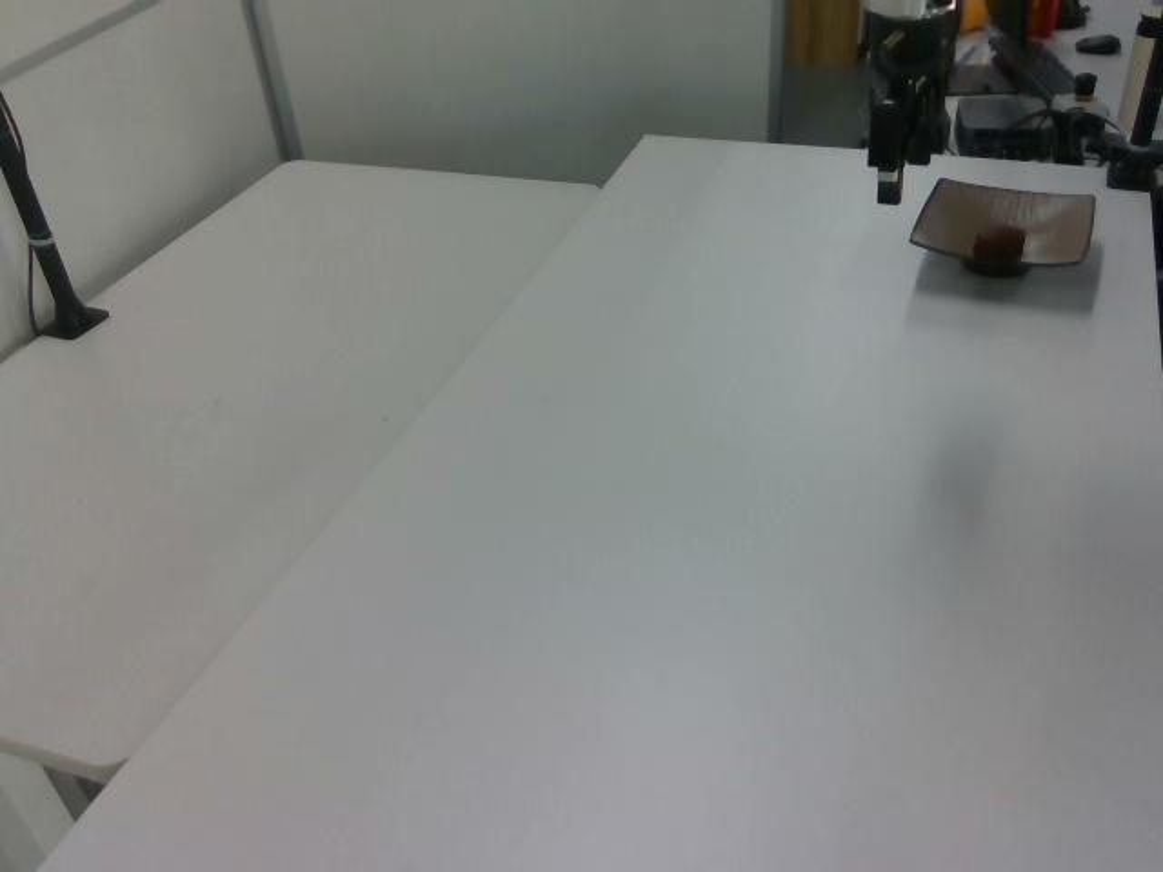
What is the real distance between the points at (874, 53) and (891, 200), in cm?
13.5
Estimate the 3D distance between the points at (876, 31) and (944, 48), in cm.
6.0
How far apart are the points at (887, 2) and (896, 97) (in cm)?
8.4
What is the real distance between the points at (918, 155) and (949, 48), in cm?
14.3
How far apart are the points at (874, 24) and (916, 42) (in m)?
0.044
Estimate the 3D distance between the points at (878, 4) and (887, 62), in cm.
5.2
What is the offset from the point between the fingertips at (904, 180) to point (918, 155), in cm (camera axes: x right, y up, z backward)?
2.1, 3.1, -2.4
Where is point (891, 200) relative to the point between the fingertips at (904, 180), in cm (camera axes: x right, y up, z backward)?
-2.2, -2.7, 3.5
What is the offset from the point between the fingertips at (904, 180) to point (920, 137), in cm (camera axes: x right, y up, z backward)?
2.0, 4.6, -1.2
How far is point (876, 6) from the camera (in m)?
0.967
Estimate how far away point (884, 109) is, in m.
0.985
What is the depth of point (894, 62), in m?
0.987
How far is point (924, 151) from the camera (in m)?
1.104
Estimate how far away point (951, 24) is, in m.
0.969
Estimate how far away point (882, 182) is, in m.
1.038
